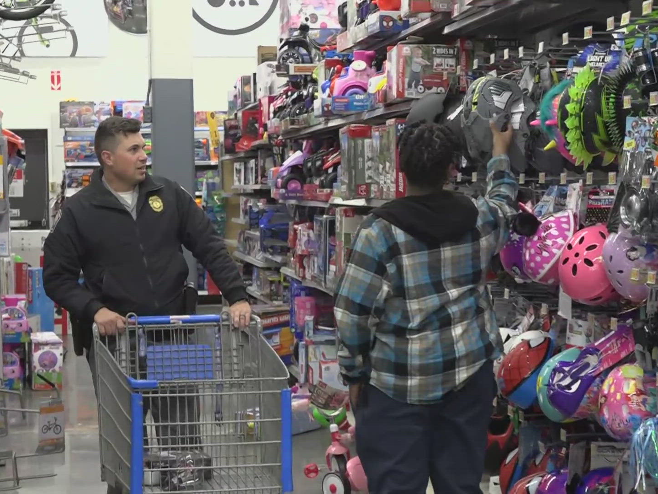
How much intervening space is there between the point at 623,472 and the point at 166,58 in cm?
501

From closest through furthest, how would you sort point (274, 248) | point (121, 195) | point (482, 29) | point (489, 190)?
point (489, 190)
point (121, 195)
point (482, 29)
point (274, 248)

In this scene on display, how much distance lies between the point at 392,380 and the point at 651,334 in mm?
940

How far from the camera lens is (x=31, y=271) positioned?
27.9 feet

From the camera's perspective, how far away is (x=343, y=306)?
112 inches

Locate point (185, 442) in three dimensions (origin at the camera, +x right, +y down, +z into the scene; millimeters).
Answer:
(-462, 630, 3295)

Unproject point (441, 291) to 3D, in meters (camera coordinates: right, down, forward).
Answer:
(0.31, 0.12, 2.84)

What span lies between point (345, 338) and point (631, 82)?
131cm

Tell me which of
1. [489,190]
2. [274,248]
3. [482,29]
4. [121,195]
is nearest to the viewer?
[489,190]

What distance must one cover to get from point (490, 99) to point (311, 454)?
8.63 feet

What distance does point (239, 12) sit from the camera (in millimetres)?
12147

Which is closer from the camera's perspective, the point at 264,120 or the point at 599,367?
the point at 599,367

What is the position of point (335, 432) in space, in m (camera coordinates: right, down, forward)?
(0.03, 0.81, 4.47)

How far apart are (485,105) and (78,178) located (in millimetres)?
8859

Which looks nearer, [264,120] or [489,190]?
[489,190]

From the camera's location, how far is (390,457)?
2.84m

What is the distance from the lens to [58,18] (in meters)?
4.78

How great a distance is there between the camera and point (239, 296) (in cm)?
365

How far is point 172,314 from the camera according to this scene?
382 centimetres

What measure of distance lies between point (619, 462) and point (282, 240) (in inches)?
208

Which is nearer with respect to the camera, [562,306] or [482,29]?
[562,306]

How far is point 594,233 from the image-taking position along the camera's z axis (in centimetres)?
355

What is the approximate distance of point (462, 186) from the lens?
186 inches
